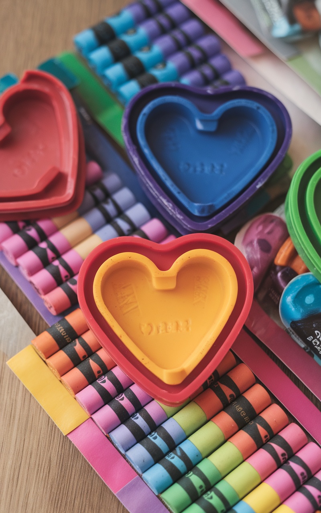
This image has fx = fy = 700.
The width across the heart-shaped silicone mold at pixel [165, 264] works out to 2.6 inches.
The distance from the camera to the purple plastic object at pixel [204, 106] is 12.6 inches.
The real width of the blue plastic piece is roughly 2.3 inches.
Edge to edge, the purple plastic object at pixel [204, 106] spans 2.8 inches.
